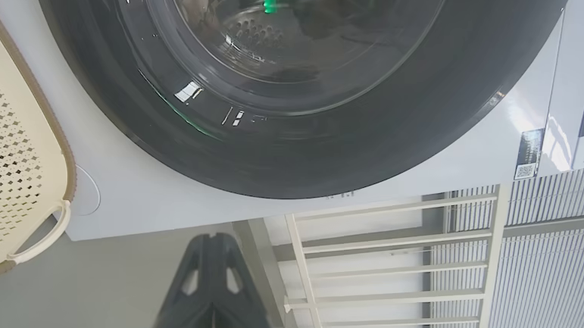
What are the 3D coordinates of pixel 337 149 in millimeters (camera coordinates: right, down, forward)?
(47, -14, 406)

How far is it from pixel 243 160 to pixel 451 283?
1672 millimetres

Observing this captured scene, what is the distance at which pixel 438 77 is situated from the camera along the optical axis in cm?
37.5

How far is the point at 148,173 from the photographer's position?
1.530 feet

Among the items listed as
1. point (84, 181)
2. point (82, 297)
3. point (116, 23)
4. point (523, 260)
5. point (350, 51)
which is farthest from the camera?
point (523, 260)

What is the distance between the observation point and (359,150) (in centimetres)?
40.5

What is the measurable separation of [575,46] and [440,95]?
0.442 feet

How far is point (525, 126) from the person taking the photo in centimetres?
43.2

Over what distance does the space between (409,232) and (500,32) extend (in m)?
1.454

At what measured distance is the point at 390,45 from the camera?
1.261 feet

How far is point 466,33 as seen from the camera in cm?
35.8

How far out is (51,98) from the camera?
0.406 metres

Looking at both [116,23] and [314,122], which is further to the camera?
[314,122]

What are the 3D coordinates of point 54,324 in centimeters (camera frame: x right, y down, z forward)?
(-36.1, 24.9, 49.7)

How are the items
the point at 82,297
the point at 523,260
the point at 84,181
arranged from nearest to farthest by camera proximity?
the point at 84,181 → the point at 82,297 → the point at 523,260

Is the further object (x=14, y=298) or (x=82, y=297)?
(x=82, y=297)

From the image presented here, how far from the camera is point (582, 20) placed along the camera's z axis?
377mm

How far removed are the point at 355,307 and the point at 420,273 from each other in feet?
1.166

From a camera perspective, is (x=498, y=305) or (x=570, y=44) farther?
(x=498, y=305)

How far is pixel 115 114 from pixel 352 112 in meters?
0.250

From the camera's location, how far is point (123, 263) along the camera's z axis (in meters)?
0.703

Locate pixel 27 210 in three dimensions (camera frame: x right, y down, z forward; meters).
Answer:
(-0.328, 0.058, 0.405)

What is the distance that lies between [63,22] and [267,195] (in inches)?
11.15
